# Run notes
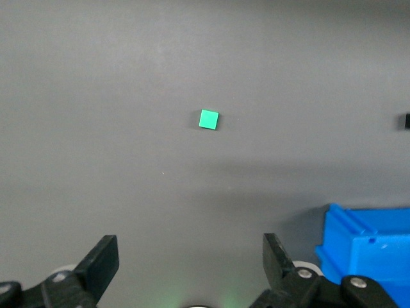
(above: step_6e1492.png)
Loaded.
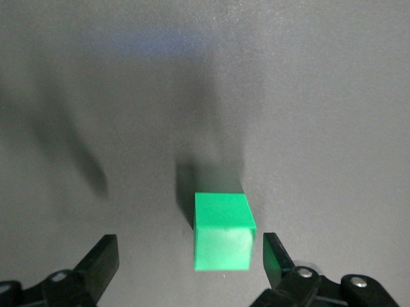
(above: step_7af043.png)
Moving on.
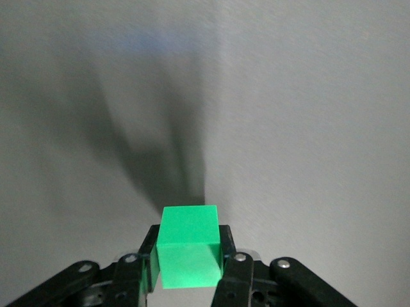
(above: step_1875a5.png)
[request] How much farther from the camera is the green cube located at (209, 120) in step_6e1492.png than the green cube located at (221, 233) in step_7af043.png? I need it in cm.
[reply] 38.0 centimeters
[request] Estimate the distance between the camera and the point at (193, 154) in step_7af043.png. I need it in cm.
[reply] 15.4 centimeters
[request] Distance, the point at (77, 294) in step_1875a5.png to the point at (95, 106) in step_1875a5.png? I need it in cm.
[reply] 9.7 centimeters
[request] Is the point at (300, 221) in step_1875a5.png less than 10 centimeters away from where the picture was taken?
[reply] nope
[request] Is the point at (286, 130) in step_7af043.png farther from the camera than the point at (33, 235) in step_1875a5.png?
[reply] nope
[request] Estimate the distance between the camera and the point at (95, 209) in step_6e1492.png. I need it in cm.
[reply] 60.4 centimeters
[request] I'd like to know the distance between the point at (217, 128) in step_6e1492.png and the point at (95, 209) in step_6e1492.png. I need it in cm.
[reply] 35.5 centimeters
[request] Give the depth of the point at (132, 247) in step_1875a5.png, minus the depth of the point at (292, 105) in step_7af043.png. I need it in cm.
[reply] 4.6 centimeters
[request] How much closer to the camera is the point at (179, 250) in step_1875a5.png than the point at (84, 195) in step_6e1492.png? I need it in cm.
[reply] 46.1 centimeters
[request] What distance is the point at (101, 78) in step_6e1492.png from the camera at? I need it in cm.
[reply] 53.1 centimeters
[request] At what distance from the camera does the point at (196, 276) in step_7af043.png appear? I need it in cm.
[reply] 20.0 centimeters
